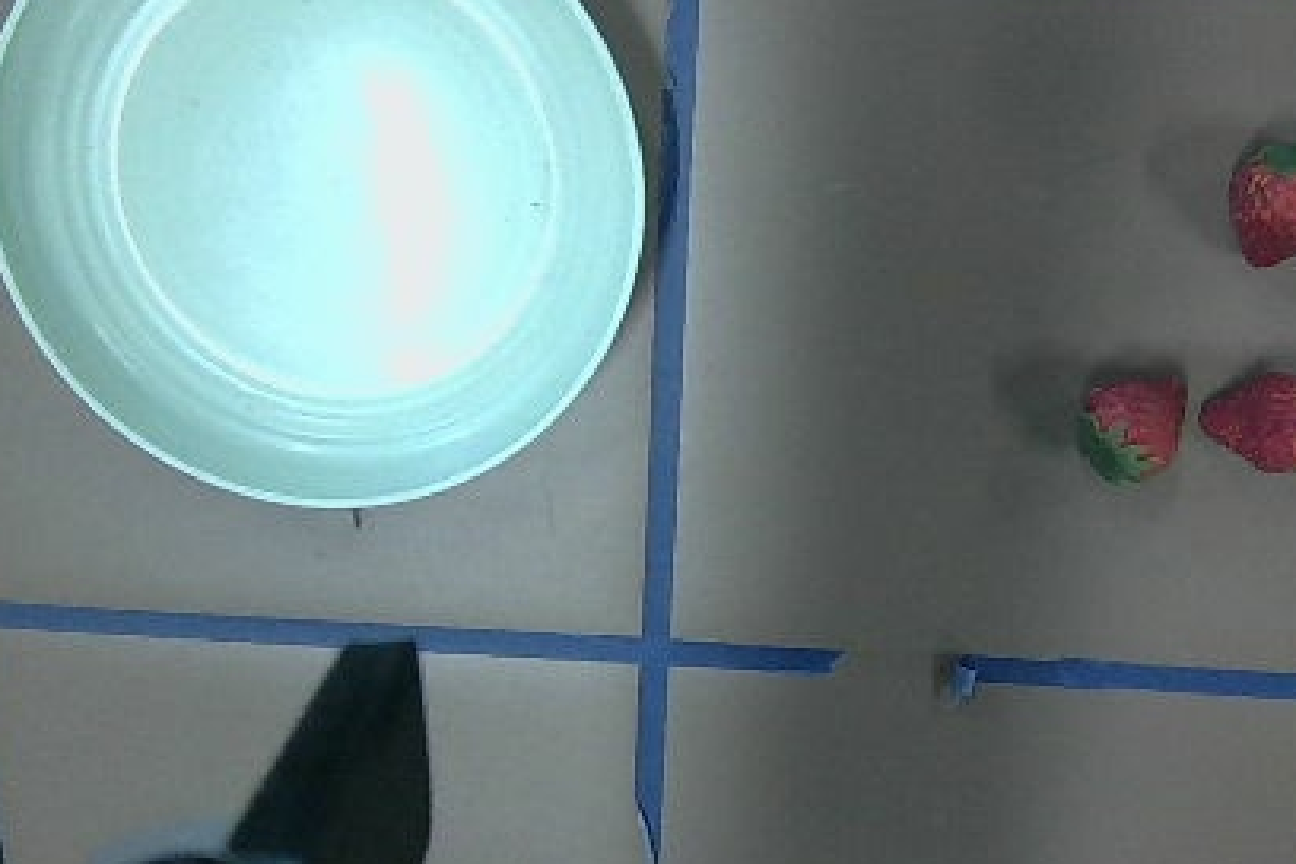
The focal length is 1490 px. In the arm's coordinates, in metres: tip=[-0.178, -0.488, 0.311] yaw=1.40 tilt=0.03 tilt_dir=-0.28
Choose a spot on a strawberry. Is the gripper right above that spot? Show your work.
Strawberry: at (1281, 189)
Spot straight below the gripper: (822, 204)
Gap right in the picture ~ 0.132 m
Gap up in the picture ~ 0.006 m
Picture right, in the arm's axes = (cos(yaw), sin(yaw)) = (cos(1.40), sin(1.40)) = (0.170, 0.985)
Picture up, in the arm's axes = (-sin(yaw), cos(yaw)) = (-0.985, 0.170)
Move = gap right * picture right + gap up * picture up = 0.132 * (0.170, 0.985) + 0.006 * (-0.985, 0.170) = (0.017, 0.131) m
New position = tip + move = (-0.178, -0.488) + (0.017, 0.131) = (-0.161, -0.357) m
Distance to move = sqrt(0.017**2 + 0.131**2) = 0.132 m
Lined up (within 0.02 m)? 0.132 >= 0.02, so no
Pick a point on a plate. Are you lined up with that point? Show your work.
Plate: at (312, 147)
Spot straight below the gripper: (822, 204)
Gap right in the picture ~ -0.155 m
Gap up in the picture ~ 0.021 m
Picture right, in the arm's axes = (cos(yaw), sin(yaw)) = (cos(1.40), sin(1.40)) = (0.170, 0.985)
Picture up, in the arm's axes = (-sin(yaw), cos(yaw)) = (-0.985, 0.170)
Move = gap right * picture right + gap up * picture up = -0.155 * (0.170, 0.985) + 0.021 * (-0.985, 0.170) = (-0.047, -0.149) m
New position = tip + move = (-0.178, -0.488) + (-0.047, -0.149) = (-0.225, -0.637) m
Distance to move = sqrt((-0.047)**2 + (-0.149)**2) = 0.156 m
Lined up (within 0.02 m)? 0.156 >= 0.02, so no
